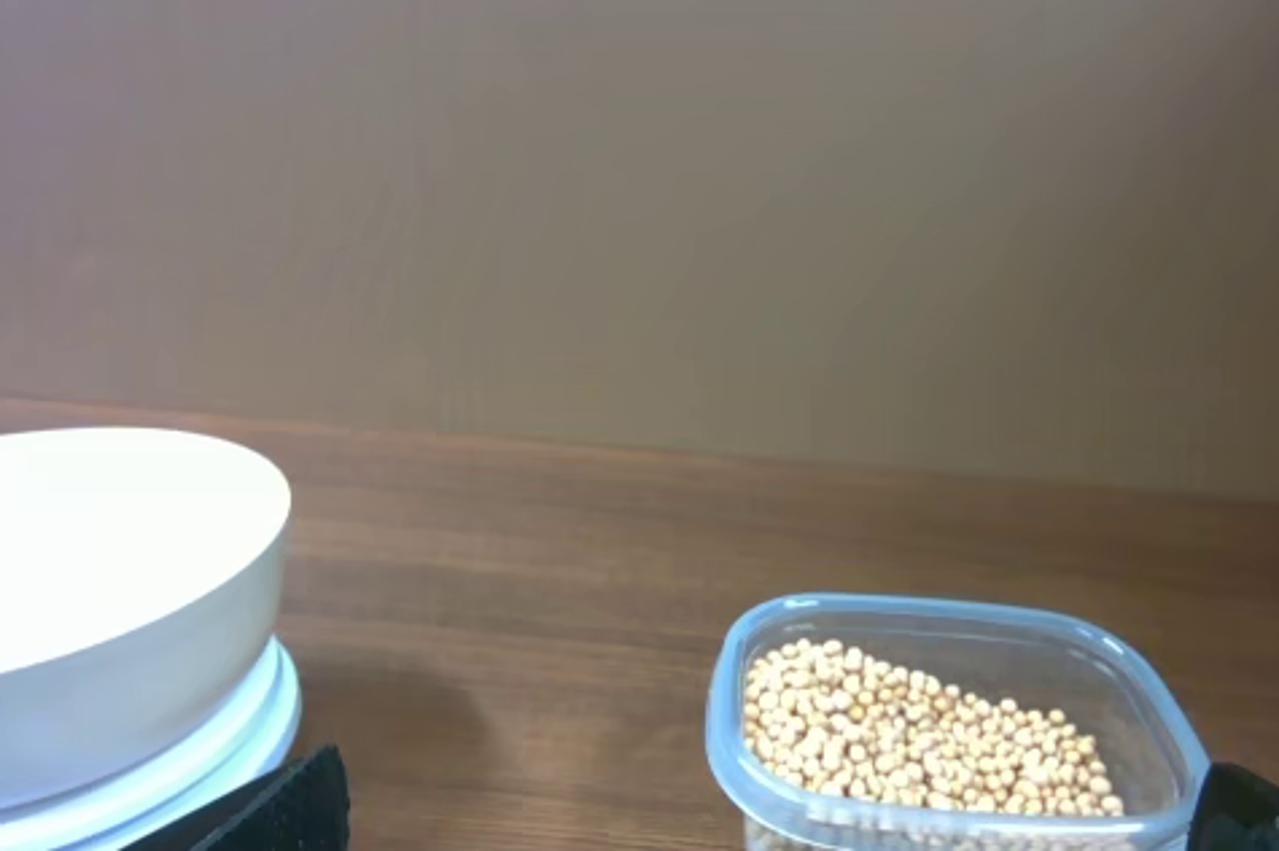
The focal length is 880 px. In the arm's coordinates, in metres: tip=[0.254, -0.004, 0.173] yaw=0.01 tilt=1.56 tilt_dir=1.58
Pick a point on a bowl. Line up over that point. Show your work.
Bowl: at (100, 529)
Going straight down, the gripper lands: below the image
Gap right in the image ≈ -0.263 m
Gap up in the image ≈ 0.237 m
Image right, in the arm's axes = (cos(yaw), sin(yaw)) = (cos(0.01), sin(0.01)) = (1.000, 0.010)
Image up, in the arm's axes = (-sin(yaw), cos(yaw)) = (-0.010, 1.000)
Move = gap right × image right + gap up × image up = -0.263 × (1.000, 0.010) + 0.237 × (-0.010, 1.000) = (-0.265, 0.234) m
New position = tip + move = (0.254, -0.004) + (-0.265, 0.234) = (-0.011, 0.230) m
Length of the move = √((-0.265)² + 0.234²) = 0.354 m
Lined up already (within 0.02 m)? 0.354 ≥ 0.02, so no
